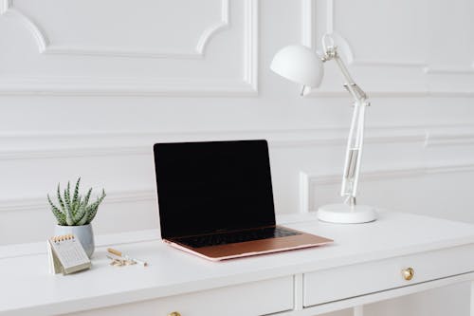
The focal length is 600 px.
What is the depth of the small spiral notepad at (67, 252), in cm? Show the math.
Edge pixels: (65, 234), (72, 273)
Physical span: about 7.5 cm
Span in the image = sqrt((72 - 65)^2 + (273 - 234)^2) = 40 px
Distance = focal length * physical span / span in the image = 600 * 7.5 / 40 = 112.5 cm
